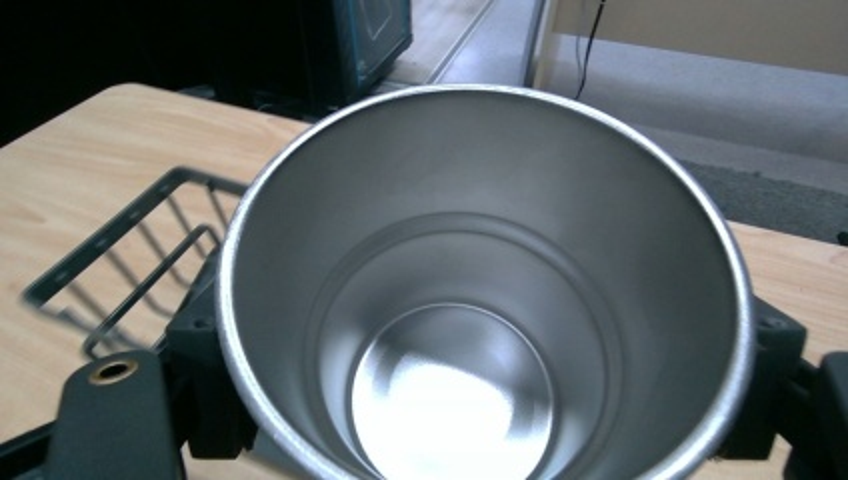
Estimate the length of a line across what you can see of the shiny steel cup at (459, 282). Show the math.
Real size: about 6.5 cm
Opposite edges: (218, 284), (746, 280)
Apparent size = sqrt((746 - 218)^2 + (284 - 280)^2) = 528 px
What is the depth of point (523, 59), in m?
1.919
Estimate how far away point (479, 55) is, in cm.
194.9
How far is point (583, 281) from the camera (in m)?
0.084
